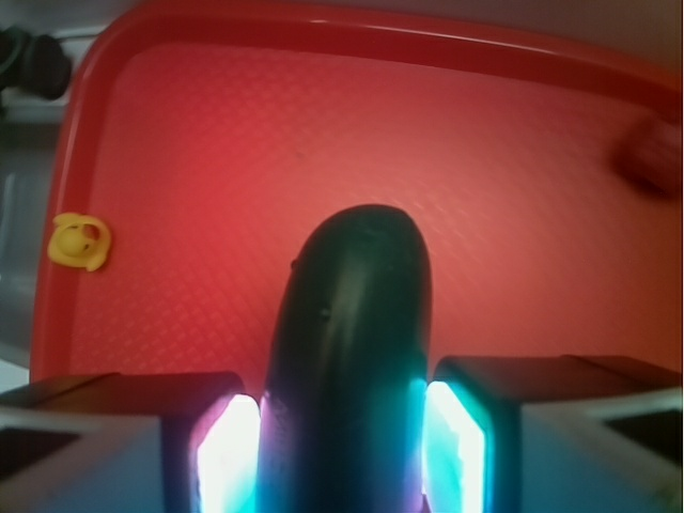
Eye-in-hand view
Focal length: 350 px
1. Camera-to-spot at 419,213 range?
18.9 centimeters
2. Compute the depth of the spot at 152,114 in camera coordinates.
20.4 centimeters
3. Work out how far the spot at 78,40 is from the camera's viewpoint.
21.0 centimeters
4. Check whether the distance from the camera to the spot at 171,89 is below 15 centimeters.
No
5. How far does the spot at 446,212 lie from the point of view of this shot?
18.8 centimeters
